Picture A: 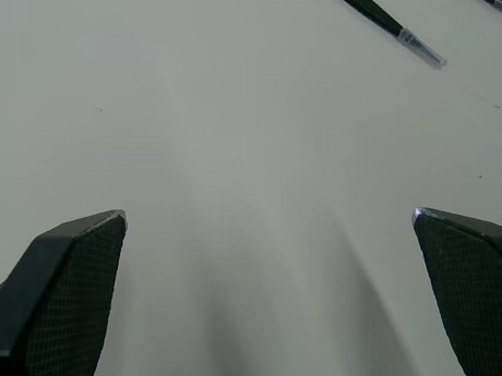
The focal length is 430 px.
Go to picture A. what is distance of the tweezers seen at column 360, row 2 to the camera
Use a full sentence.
The tweezers seen at column 360, row 2 lies at roughly 20.9 cm from the camera.
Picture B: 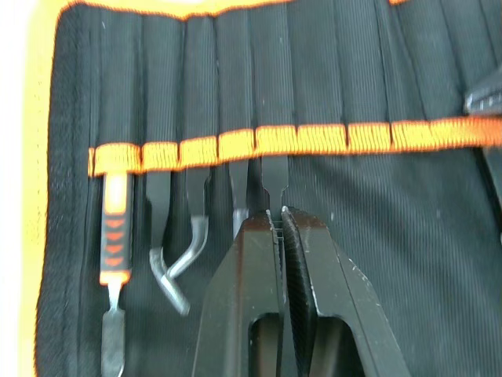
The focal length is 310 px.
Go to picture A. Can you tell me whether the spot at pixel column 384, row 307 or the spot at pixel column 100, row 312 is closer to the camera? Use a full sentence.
Of the spot at pixel column 384, row 307 and the spot at pixel column 100, row 312, nearest the camera position is the spot at pixel column 100, row 312.
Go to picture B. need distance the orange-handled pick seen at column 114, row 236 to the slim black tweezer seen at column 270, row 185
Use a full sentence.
The 3D distance between the orange-handled pick seen at column 114, row 236 and the slim black tweezer seen at column 270, row 185 comes to 5.7 cm.
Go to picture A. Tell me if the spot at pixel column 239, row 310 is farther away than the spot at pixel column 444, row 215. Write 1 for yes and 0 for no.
1
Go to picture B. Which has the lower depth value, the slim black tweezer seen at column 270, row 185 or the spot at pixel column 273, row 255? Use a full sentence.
Between the slim black tweezer seen at column 270, row 185 and the spot at pixel column 273, row 255, the one closer to the camera is the spot at pixel column 273, row 255.
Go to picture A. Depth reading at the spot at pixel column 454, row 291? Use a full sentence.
The distance from the camera to the spot at pixel column 454, row 291 is 8.7 cm.
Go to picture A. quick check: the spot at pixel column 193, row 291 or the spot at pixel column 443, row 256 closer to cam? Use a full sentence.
Looking at the spot at pixel column 193, row 291 and the spot at pixel column 443, row 256, what sits nearer the lens is the spot at pixel column 443, row 256.
